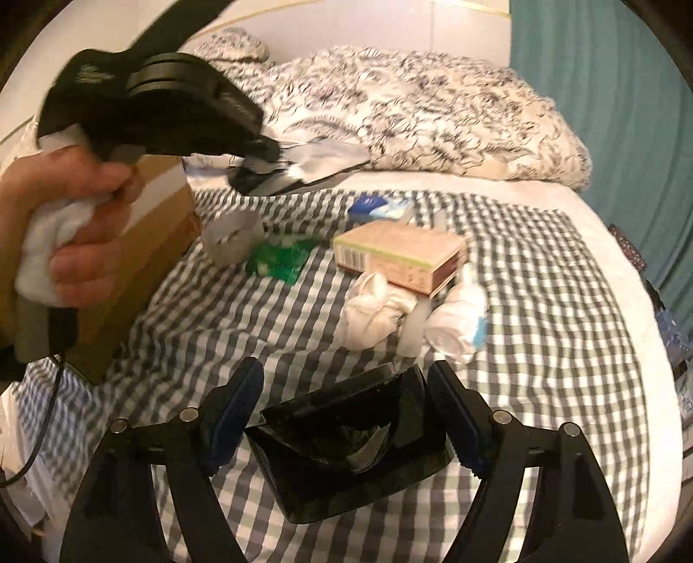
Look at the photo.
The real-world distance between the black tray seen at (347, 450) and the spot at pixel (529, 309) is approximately 225 millimeters.
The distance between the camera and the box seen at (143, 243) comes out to 233 millimeters.
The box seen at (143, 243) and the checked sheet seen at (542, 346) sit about 417 millimeters from each other.
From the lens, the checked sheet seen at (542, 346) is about 189 millimeters away.
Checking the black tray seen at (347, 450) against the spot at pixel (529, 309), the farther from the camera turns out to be the spot at pixel (529, 309).
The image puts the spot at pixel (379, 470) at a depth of 84 millimeters.
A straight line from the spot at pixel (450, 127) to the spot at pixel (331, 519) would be 548 millimeters long.
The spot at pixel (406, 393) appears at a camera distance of 97 millimeters.
